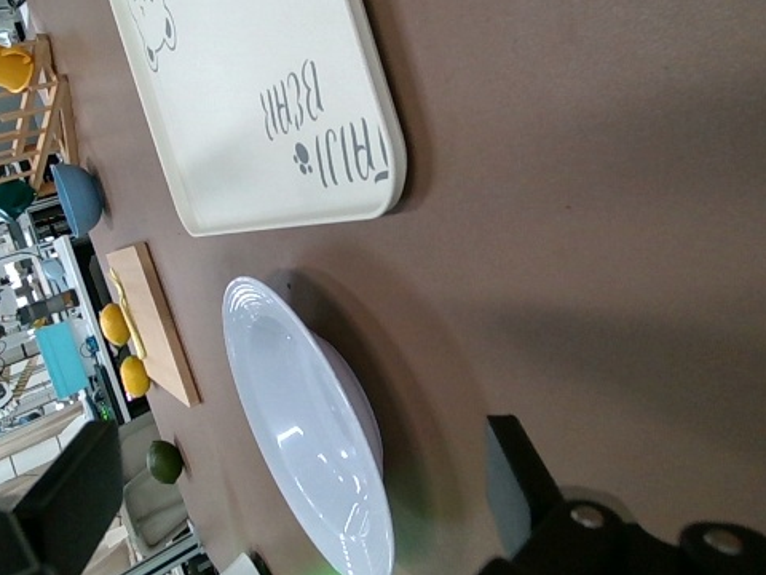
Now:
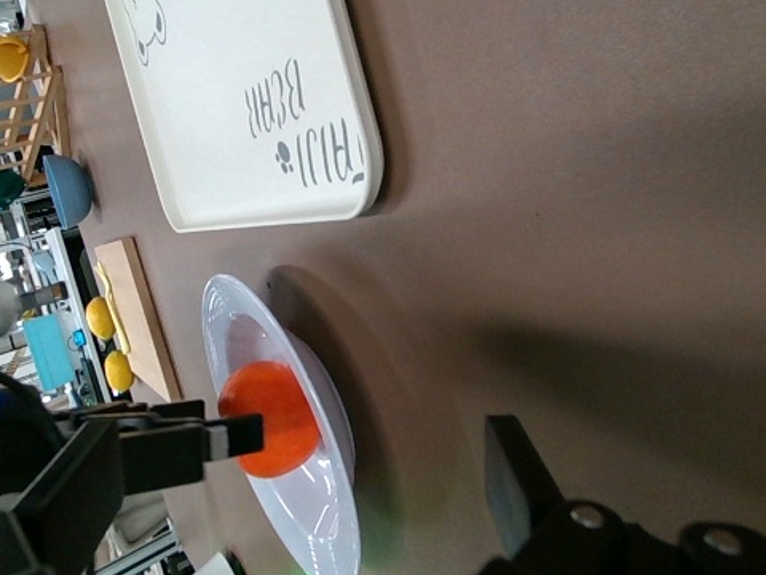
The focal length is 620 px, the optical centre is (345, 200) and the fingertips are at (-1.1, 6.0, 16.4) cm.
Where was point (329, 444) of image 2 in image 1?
[357, 443]
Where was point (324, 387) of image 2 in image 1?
[351, 386]
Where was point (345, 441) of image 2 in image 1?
[374, 440]
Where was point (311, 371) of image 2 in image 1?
[337, 371]
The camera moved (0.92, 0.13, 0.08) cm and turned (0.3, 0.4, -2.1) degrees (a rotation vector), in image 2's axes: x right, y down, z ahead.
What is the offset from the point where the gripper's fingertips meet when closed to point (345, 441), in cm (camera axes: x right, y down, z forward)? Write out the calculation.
Match in image 1: (374, 440)
Lens distortion: small
With the camera's turn undone = (374, 440) rotated by (-0.3, -0.4, 2.1) degrees = (361, 445)
Shift in x = 361 - 345 = 16 px
Pixels from centre = 361 - 345 = 16 px
Depth = (focal length · move right - pixels from centre · move ahead) / shift = (620 · 0.92 - 16 · 0.08) / 16 = (570.4 - 1.28) / 16 = 569.12 / 16 = 35.6 cm
Right of the camera = (x - centre x) · depth / focal length = (345 - 345) · 35.6 / 620 = 0.0 cm
Down from the camera = (y - centre y) · depth / focal length = (441 - 200) · 35.6 / 620 = 13.8 cm
Offset = (right, down, depth) - fingertips = (0.0, 13.8, 35.6) - (-1.1, 6.0, 16.4) = (1.1, 7.8, 19.2) cm
Between the fingers? no
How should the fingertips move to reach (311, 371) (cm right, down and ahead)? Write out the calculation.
Match in image 1: (337, 371)
Lens distortion: small
With the camera's turn undone = (337, 371) rotated by (-0.3, -0.4, 2.1) degrees = (326, 374)
Shift in x = 326 - 311 = 15 px
Pixels from centre = 326 - 345 = -19 px
Depth = (focal length · move right - pixels from centre · move ahead) / shift = (620 · 0.92 - (-19) · 0.08) / 15 = (570.4 - (-1.52)) / 15 = 571.92 / 15 = 38.1 cm
Right of the camera = (x - centre x) · depth / focal length = (311 - 345) · 38.1 / 620 = -2.1 cm
Down from the camera = (y - centre y) · depth / focal length = (371 - 200) · 38.1 / 620 = 10.5 cm
Offset = (right, down, depth) - fingertips = (-2.1, 10.5, 38.1) - (-1.1, 6.0, 16.4) = (-1.0, 4.5, 21.7) cm
Between the fingers? no
